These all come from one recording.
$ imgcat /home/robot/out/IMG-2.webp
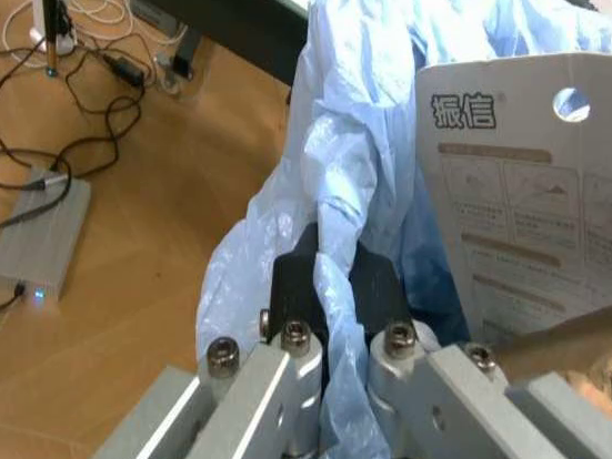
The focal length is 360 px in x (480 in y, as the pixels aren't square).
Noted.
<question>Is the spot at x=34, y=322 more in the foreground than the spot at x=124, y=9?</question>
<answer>yes</answer>
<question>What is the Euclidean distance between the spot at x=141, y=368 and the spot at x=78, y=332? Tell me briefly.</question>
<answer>Just about 5.9 inches.</answer>
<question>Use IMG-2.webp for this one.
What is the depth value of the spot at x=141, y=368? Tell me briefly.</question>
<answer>Depth: 31.4 inches.</answer>
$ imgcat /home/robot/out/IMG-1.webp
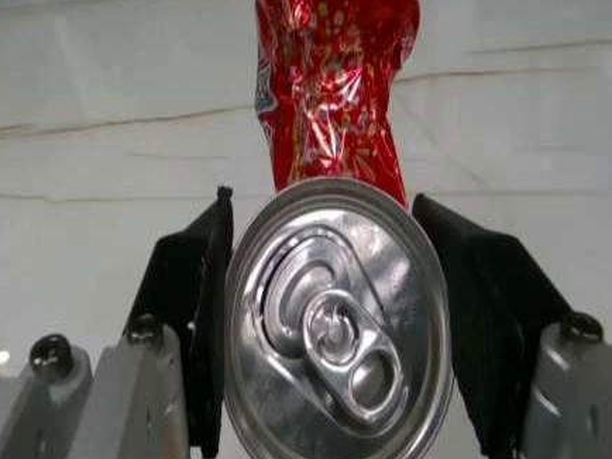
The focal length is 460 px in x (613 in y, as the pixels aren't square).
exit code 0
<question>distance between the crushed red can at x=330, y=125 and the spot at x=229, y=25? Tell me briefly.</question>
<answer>approx 15.7 inches</answer>
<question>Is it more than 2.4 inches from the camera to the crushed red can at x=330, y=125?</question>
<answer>yes</answer>
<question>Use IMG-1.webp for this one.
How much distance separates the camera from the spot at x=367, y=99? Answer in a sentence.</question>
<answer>I'd say 5.8 inches.</answer>
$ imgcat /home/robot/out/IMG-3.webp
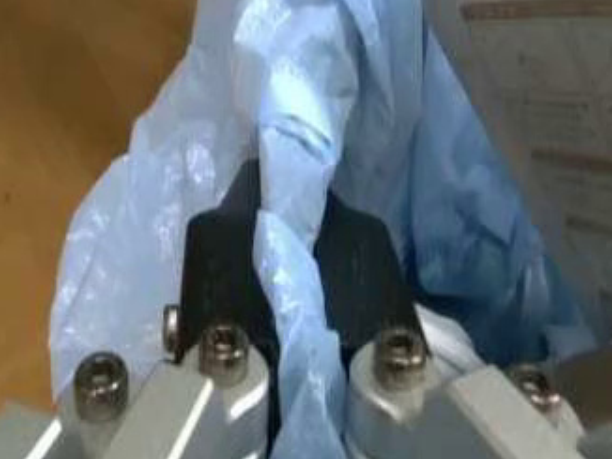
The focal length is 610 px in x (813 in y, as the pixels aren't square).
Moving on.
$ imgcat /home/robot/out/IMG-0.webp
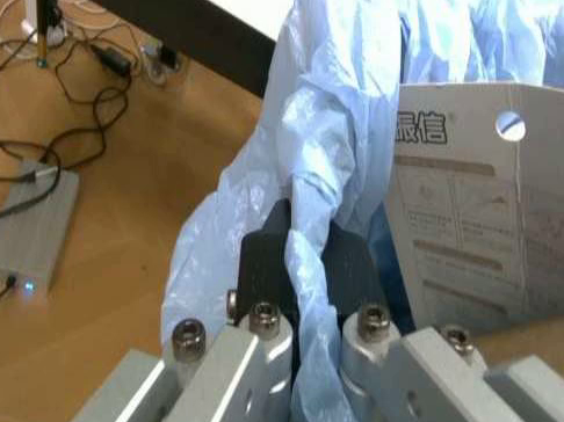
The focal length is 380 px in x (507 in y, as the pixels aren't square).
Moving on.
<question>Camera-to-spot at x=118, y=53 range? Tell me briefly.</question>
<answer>Roughly 50.7 inches from the viewpoint.</answer>
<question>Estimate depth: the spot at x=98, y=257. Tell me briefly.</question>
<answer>Around 36.2 inches.</answer>
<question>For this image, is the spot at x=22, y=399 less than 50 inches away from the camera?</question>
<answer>yes</answer>
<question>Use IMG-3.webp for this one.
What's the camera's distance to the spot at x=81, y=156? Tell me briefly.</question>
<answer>39.6 inches from the camera.</answer>
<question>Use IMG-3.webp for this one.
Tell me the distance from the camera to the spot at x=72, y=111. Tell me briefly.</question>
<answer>40.8 inches, roughly.</answer>
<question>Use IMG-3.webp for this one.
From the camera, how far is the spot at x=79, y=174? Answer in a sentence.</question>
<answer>The camera is 38.9 inches from the spot at x=79, y=174.</answer>
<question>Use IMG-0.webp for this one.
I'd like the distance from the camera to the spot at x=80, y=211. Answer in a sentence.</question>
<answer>The depth is 37.8 inches.</answer>
